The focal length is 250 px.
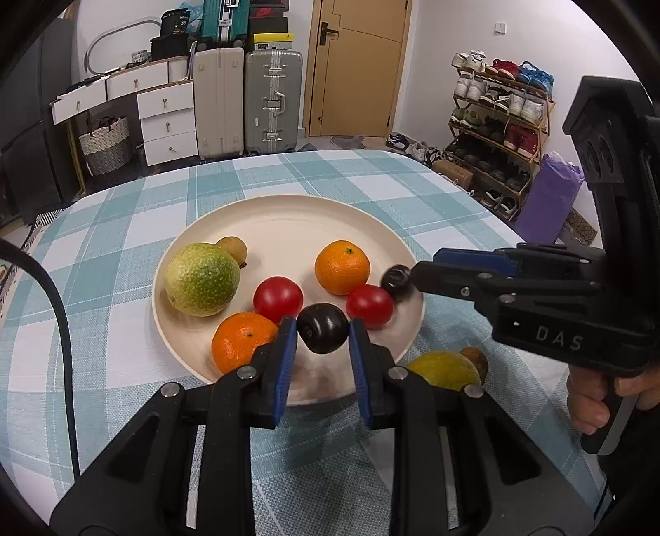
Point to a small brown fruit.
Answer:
(232, 249)

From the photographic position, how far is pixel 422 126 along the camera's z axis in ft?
7.576

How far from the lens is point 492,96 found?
1216mm

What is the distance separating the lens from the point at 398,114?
258.4cm

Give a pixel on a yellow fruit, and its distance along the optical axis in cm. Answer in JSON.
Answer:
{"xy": [444, 370], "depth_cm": 12.1}

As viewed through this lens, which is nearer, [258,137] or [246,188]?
[246,188]

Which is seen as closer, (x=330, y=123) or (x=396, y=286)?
(x=396, y=286)

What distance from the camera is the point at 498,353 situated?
0.609 feet

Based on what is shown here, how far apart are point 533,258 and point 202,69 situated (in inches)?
72.50

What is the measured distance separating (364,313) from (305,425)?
0.091m

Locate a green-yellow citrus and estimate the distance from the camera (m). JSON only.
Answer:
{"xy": [202, 278], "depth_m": 0.157}

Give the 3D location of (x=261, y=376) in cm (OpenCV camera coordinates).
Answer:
(-2.1, 4.0, 7.8)

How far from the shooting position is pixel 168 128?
1.356 m

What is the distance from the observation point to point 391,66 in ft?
6.868

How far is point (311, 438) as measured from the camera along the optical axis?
13.3 centimetres

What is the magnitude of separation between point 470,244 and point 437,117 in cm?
243.6

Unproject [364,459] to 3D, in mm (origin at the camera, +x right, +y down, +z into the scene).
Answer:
(26, 129, 123)

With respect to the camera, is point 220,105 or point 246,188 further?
point 220,105

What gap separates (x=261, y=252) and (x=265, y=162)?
0.264 metres

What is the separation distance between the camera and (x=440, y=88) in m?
1.893
